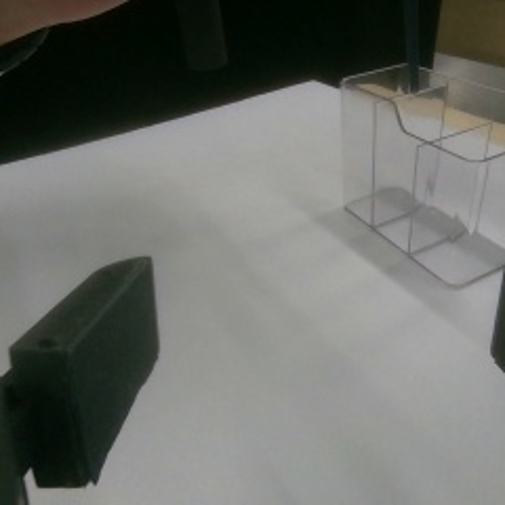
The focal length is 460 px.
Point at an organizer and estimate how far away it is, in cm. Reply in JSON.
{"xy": [466, 211], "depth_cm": 24.6}
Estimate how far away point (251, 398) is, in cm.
22.8
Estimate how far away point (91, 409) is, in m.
0.071
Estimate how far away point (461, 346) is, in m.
0.244
